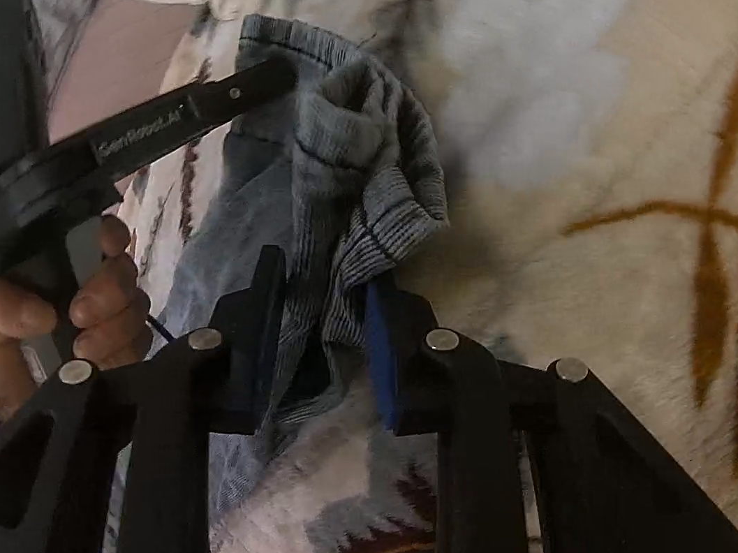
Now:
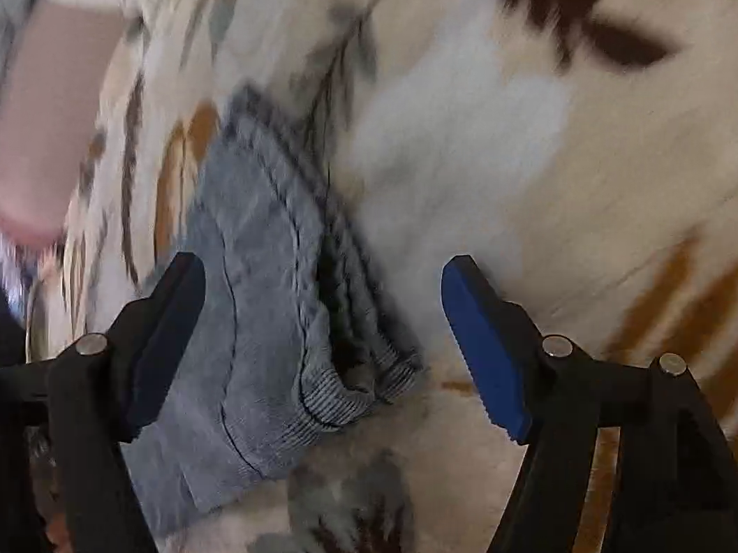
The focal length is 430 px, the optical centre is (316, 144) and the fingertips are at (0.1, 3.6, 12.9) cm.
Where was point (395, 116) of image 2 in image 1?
[481, 9]
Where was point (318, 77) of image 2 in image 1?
[400, 4]
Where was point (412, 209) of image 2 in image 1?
[507, 76]
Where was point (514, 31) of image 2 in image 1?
out of view
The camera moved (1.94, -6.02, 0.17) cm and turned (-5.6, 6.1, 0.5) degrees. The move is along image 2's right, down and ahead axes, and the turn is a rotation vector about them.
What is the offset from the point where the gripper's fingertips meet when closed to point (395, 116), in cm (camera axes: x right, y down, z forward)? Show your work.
In image 1: (481, 9)
Lens distortion: too large to triangulate
Depth ≈ 15.8 cm
Right of the camera = (x − centre x) × depth / focal length = (395 − 316) × 15.8 / 430 = 2.9 cm
Down from the camera = (y − centre y) × depth / focal length = (116 − 144) × 15.8 / 430 = -1.0 cm
Offset = (right, down, depth) − fingertips = (2.9, -1.0, 15.8) − (0.1, 3.6, 12.9) = (2.8, -4.6, 2.9) cm
Would closing now pinch that exact spot? no
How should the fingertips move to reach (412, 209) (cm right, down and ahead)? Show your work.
In image 1: (507, 76)
Lens distortion: large, but it has little effect on this depth
Without the rotation = (507, 76) rotated by (5.6, -6.1, -0.5) degrees = (457, 34)
Disparity in y = 34 − 209 = -175 px
Pixels from centre = 34 − 144 = -110 px
Depth = (focal length × move down − pixels from centre × move ahead) / disparity = (430 × (-6.02) − (-110) × 0.17) / (-175) = (-2588.6 − (-18.7)) / (-175) = -2569.9 / (-175) = 14.7 cm
Right of the camera = (x − centre x) × depth / focal length = (412 − 316) × 14.7 / 430 = 3.3 cm
Down from the camera = (y − centre y) × depth / focal length = (209 − 144) × 14.7 / 430 = 2.2 cm
Offset = (right, down, depth) − fingertips = (3.3, 2.2, 14.7) − (0.1, 3.6, 12.9) = (3.2, -1.4, 1.8) cm
Would closing now pinch that exact spot? no
